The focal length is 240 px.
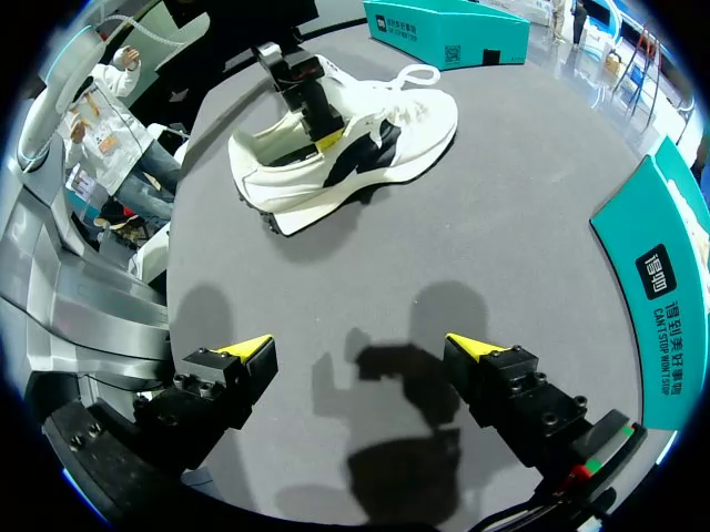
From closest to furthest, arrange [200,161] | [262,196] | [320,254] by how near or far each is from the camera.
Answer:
[262,196], [320,254], [200,161]

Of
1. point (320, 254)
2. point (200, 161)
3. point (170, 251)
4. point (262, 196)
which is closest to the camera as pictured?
point (262, 196)

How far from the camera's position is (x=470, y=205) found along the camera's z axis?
238mm

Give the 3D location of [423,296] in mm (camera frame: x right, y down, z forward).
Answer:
(63, 39, 216)

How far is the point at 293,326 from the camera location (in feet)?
0.76

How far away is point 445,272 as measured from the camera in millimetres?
219

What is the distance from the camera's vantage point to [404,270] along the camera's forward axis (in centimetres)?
22.9

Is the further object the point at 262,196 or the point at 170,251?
the point at 170,251

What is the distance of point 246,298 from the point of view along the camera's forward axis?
0.842 feet

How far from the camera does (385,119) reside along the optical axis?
210 millimetres

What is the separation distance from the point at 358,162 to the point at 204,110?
0.72 meters

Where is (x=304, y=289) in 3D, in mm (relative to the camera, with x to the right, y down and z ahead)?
(-56, 36, 245)

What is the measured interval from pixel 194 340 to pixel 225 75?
8.708 feet

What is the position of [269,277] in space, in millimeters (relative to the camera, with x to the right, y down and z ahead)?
(-103, 25, 260)

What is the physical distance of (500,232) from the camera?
0.719ft

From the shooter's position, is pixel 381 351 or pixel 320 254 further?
pixel 320 254

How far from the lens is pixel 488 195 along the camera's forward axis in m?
0.24

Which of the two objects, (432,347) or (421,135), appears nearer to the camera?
(432,347)

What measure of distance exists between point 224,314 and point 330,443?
0.20 m

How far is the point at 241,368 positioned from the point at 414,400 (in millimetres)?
171

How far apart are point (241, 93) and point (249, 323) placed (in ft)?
2.14

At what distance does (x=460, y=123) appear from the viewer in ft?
0.94

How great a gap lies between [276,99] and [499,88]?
0.48m
